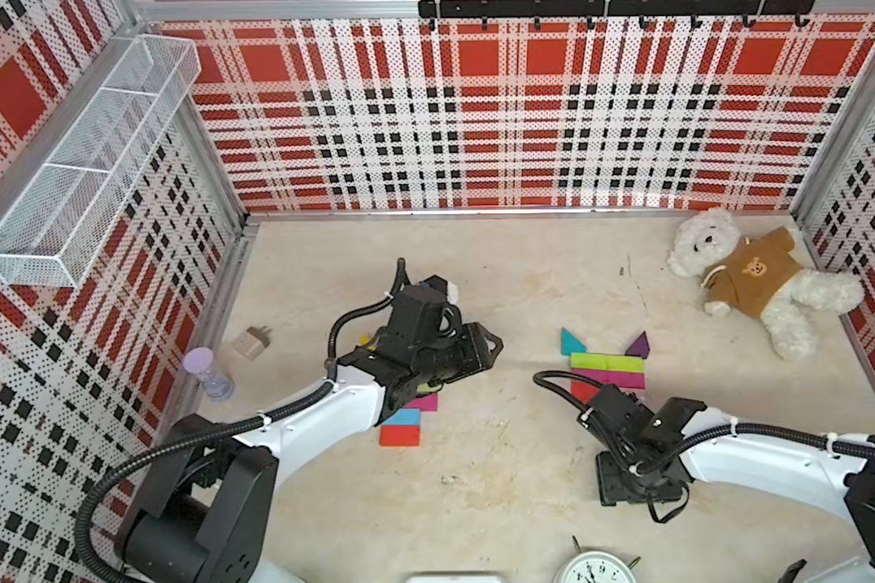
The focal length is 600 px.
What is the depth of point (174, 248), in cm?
105.8
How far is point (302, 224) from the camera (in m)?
1.25
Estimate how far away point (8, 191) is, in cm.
67.3
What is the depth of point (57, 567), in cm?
76.7
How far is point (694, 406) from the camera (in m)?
0.64
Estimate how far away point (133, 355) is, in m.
0.93
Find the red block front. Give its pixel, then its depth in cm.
(389, 436), 92.8 cm
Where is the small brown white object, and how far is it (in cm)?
(252, 342), 101.3 cm
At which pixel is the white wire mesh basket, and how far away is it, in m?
(53, 229), 0.702 m
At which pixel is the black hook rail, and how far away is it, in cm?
(430, 10), 89.9 cm
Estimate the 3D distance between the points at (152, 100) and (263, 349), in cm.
43.5
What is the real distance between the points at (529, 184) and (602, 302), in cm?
32.4
